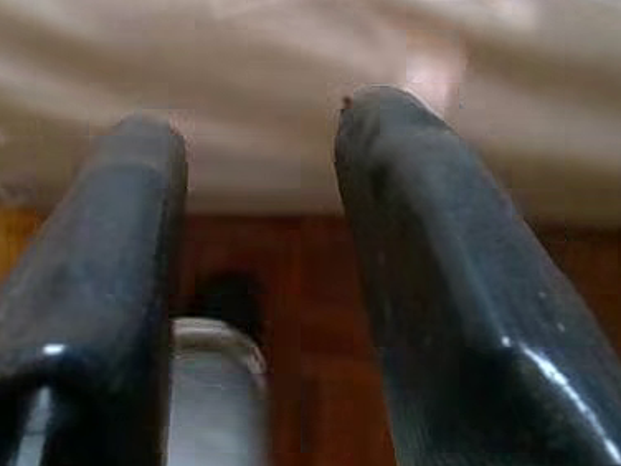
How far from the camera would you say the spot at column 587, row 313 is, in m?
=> 0.070m
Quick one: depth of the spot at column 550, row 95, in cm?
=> 28.6cm
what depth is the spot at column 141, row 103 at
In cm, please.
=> 28.6cm
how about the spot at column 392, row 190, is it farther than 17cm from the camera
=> no
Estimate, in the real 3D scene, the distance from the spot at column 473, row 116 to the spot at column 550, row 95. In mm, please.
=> 32mm
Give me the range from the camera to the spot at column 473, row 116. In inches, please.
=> 11.5in
